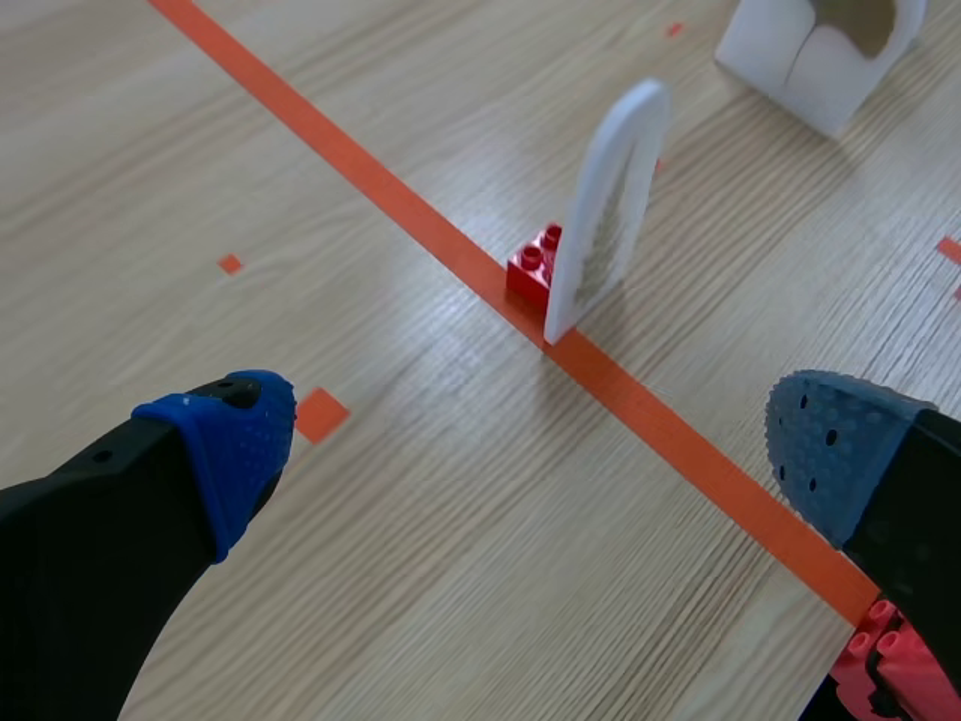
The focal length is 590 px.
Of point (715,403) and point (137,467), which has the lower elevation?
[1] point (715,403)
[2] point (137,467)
[1] point (715,403)
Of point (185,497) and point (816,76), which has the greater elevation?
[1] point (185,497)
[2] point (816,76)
[1] point (185,497)
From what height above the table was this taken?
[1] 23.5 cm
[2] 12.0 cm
[1] 23.5 cm
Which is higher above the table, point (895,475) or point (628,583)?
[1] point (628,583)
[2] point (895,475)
[2] point (895,475)
